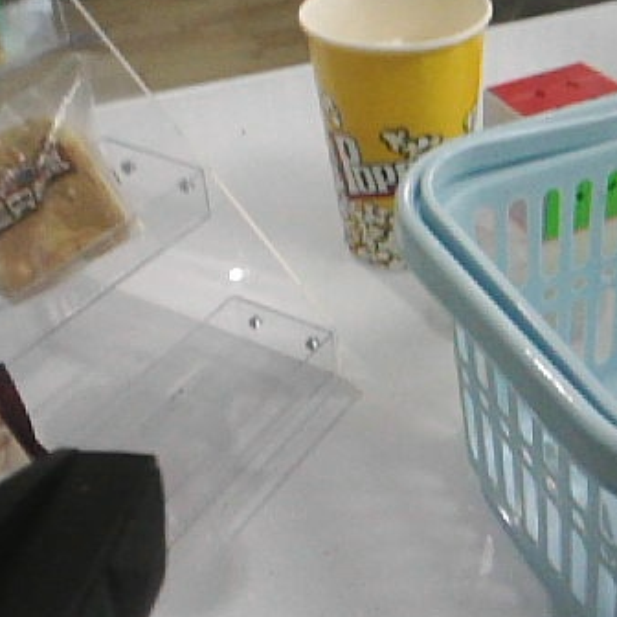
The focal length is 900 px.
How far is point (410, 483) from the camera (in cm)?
49.4
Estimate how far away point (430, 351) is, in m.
0.576
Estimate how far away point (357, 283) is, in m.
0.633
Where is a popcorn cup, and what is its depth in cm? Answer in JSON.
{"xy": [393, 111], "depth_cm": 54.7}
